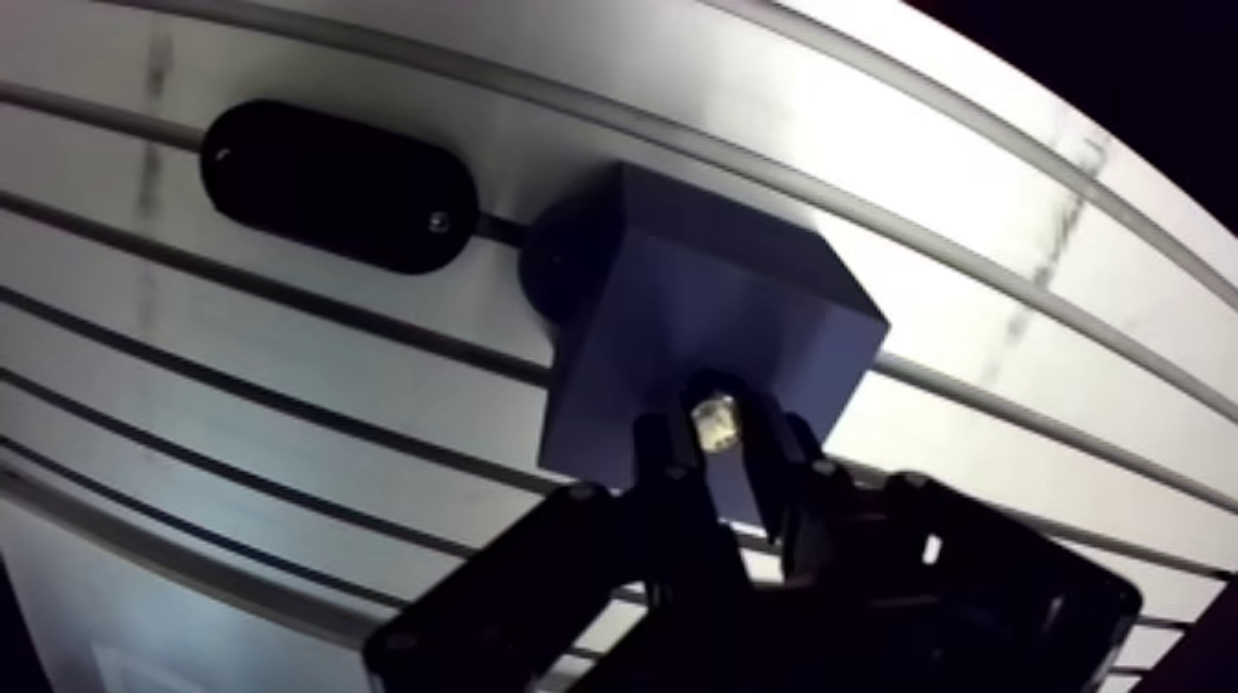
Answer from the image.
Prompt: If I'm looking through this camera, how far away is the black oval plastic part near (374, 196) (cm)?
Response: 22.0 centimeters

